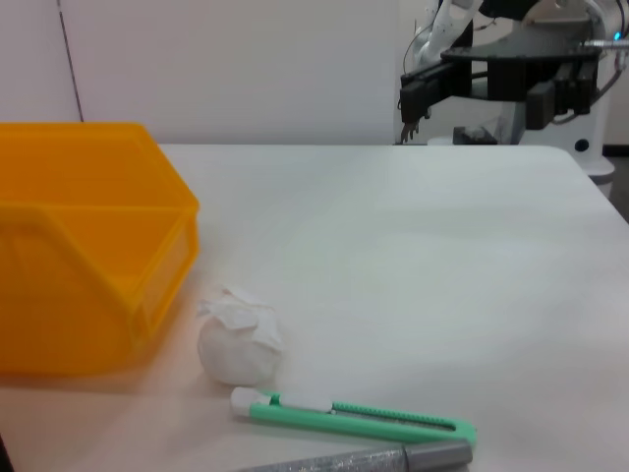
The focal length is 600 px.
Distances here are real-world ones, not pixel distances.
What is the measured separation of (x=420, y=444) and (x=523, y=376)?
0.095 metres

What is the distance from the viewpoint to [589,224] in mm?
530

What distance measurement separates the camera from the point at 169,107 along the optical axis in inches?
30.05

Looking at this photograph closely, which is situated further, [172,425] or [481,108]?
[481,108]

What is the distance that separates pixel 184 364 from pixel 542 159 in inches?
19.02

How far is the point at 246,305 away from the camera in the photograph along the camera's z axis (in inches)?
13.41

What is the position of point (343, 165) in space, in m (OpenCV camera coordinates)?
(0.040, -0.083, 0.678)

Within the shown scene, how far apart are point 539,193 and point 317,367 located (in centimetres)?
33.7

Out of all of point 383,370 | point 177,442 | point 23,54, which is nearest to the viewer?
point 177,442

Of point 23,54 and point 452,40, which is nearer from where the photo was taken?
point 23,54

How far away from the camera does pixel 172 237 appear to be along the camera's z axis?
394 mm

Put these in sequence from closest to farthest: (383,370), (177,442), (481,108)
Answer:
1. (177,442)
2. (383,370)
3. (481,108)

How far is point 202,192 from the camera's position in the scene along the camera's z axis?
622mm

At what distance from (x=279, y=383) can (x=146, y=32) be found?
525 mm

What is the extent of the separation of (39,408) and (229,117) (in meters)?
0.493

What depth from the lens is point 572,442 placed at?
1.021ft

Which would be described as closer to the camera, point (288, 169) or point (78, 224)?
point (78, 224)

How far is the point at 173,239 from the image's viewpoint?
39.4 cm

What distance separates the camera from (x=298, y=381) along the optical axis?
359 mm

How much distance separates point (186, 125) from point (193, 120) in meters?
0.012

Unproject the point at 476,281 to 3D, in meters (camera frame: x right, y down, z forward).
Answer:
(0.126, 0.032, 0.451)

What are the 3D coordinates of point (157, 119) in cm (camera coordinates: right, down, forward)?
(-19.3, -15.3, 77.2)

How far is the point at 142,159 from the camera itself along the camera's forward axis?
0.419 meters
